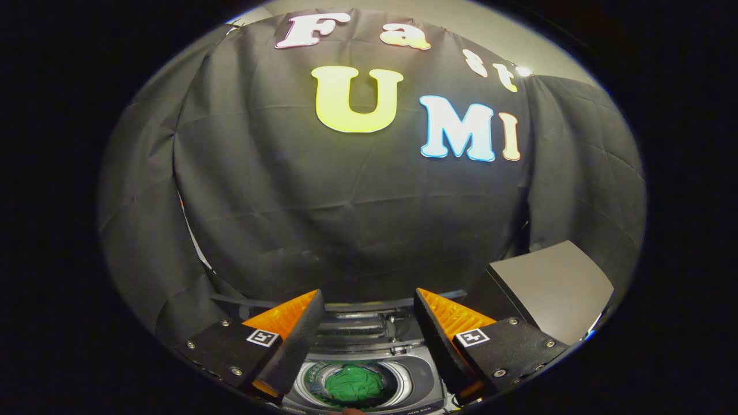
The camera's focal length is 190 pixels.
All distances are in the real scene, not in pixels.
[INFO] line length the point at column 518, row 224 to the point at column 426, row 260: 67 cm
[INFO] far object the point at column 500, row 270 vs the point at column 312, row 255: the point at column 312, row 255
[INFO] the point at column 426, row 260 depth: 84 cm
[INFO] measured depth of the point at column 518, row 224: 92 cm
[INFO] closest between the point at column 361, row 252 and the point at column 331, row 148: the point at column 331, row 148
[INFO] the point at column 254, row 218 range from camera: 53 cm
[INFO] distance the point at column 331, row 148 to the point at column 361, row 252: 46 cm
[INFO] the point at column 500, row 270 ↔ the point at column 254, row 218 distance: 68 cm
